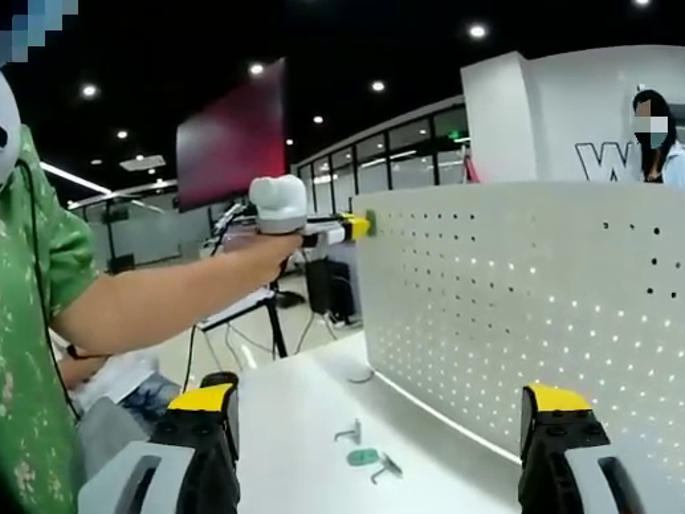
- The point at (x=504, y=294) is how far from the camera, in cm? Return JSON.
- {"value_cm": 26.9}
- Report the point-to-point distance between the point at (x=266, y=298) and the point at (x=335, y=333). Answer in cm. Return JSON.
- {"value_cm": 180.6}
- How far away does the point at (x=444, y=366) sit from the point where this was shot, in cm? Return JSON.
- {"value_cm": 37.2}
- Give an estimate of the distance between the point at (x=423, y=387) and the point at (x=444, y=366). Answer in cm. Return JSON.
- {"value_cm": 8.3}
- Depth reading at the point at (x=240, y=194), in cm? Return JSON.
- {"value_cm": 74.3}
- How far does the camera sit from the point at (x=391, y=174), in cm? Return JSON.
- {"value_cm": 463.2}
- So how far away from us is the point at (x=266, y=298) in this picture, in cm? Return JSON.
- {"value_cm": 81.4}
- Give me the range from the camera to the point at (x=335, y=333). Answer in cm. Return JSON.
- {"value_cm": 251.7}
